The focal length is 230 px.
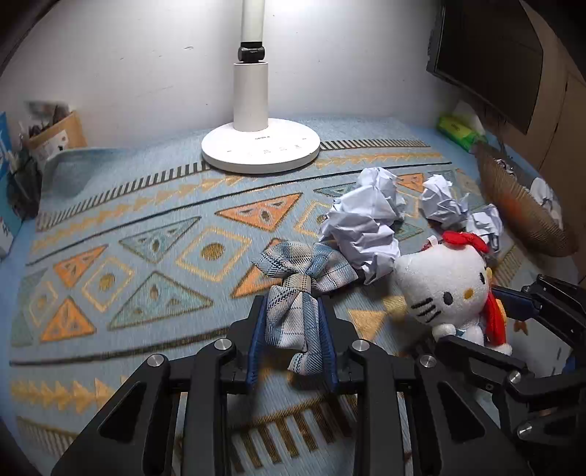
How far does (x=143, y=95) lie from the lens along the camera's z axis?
22.1 cm

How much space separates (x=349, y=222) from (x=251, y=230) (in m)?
0.08

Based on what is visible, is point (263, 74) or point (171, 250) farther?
point (263, 74)

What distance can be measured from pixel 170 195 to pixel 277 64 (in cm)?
26.1

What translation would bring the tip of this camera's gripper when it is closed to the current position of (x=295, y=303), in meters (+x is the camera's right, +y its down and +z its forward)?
(0.003, -0.003, -0.015)

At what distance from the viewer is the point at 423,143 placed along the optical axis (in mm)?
359

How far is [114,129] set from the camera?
23.2 cm

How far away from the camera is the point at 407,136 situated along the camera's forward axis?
369 mm

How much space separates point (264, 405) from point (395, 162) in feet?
1.05

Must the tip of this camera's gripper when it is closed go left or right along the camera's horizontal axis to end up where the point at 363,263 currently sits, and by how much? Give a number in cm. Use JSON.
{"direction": "right", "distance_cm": 4.8}

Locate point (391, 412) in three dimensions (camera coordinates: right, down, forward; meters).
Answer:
(0.028, 0.046, 0.044)

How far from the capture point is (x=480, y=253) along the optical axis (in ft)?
0.29

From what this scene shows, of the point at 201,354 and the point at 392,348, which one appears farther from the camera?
the point at 392,348

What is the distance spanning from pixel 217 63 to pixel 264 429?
40.3 cm

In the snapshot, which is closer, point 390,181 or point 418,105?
point 390,181

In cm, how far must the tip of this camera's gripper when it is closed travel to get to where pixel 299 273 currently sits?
1.8

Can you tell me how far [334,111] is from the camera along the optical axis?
1.201ft

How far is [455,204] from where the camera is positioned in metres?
0.18

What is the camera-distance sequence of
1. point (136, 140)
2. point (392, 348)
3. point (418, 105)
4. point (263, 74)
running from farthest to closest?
point (418, 105) > point (136, 140) > point (263, 74) > point (392, 348)

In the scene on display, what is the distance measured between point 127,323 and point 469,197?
16.47 inches

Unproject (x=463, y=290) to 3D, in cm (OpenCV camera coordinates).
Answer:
(8.6, 2.3, 8.6)

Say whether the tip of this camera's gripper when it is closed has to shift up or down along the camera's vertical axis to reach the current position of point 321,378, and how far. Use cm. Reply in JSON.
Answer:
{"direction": "down", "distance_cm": 4.1}

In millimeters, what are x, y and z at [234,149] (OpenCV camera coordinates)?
(-65, -109, 238)

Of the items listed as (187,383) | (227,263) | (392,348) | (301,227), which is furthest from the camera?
(301,227)

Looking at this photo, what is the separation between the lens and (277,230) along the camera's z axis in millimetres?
181

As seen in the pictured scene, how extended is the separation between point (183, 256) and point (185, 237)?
0.066 ft

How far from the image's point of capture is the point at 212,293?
0.14 meters
